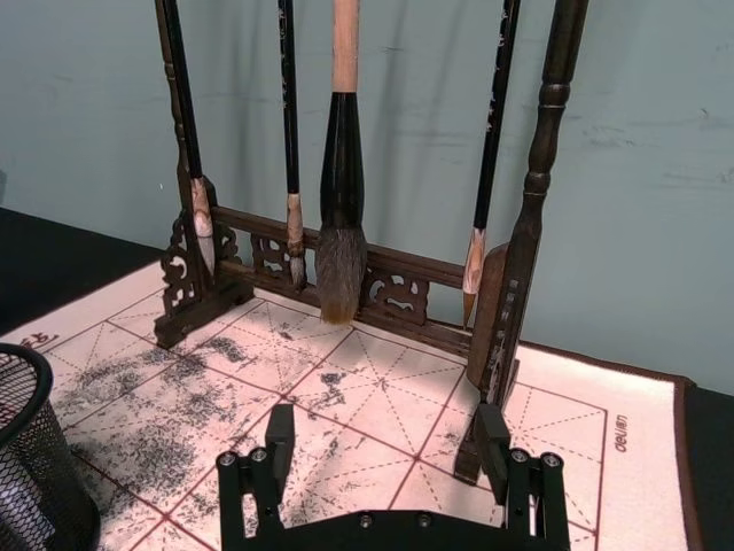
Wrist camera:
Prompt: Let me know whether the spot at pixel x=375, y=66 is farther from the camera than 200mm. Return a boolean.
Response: True

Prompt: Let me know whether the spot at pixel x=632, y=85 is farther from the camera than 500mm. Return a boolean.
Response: False

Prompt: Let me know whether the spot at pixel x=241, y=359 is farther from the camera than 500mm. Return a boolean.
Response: False

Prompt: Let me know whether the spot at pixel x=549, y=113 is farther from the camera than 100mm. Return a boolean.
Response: True

